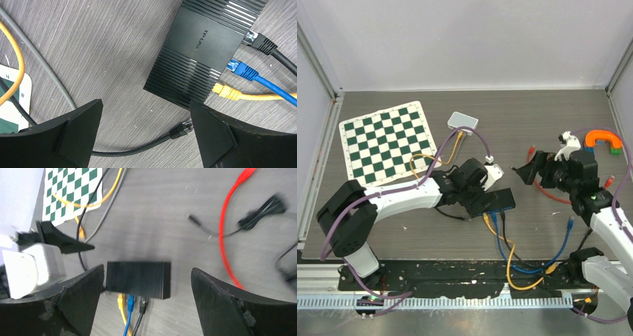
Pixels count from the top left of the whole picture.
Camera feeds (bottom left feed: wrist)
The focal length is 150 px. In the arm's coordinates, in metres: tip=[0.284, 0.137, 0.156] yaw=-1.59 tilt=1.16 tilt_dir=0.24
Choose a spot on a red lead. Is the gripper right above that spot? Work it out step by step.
Red lead: at (221, 220)
Going straight down, the gripper lands at: (186, 276)
Offset right in the image: about 0.064 m
Offset up in the image: about 0.082 m
Image right, in the arm's axes = (cos(yaw), sin(yaw)) = (cos(-1.59), sin(-1.59)) = (-0.019, -1.000)
Image up, in the arm's axes = (-sin(yaw), cos(yaw)) = (1.000, -0.019)
Move = offset right * image right + offset up * image up = 0.064 * (-0.019, -1.000) + 0.082 * (1.000, -0.019) = (0.081, -0.066) m
Goal = tip + move = (0.284, 0.137) + (0.081, -0.066) = (0.365, 0.071) m
Length of the move = sqrt(0.081^2 + (-0.066)^2) = 0.104 m
Lined up (within 0.02 m)? 0.104 >= 0.02, so no
